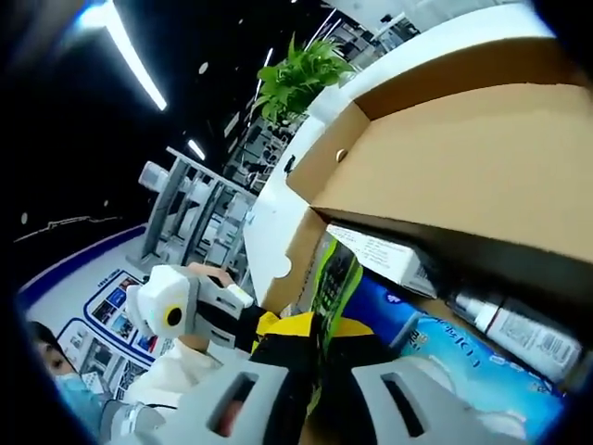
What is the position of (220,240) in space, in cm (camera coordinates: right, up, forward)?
(-111.1, -16.9, 221.4)

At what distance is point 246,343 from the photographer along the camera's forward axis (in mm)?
162

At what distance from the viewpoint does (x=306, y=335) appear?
81 millimetres

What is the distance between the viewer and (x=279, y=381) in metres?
0.048

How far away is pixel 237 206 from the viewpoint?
7.295 feet

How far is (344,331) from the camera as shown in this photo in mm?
79

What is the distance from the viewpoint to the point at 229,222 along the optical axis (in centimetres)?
221.3

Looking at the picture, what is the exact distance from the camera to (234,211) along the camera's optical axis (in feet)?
7.276

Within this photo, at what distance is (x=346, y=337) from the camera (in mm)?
75

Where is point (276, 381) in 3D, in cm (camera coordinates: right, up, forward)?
(-1.1, -5.0, 4.7)

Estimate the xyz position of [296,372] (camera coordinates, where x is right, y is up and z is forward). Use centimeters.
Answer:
(-0.5, -5.1, 5.5)
